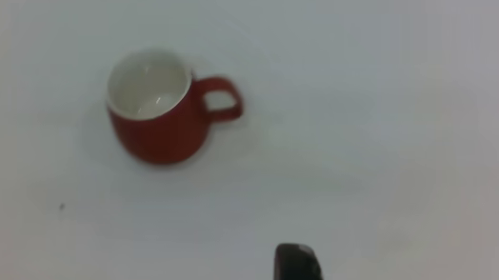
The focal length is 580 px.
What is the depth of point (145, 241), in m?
0.485
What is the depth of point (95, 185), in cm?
52.3
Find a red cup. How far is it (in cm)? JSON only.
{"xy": [161, 116], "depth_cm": 45.2}
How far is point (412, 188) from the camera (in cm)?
46.4
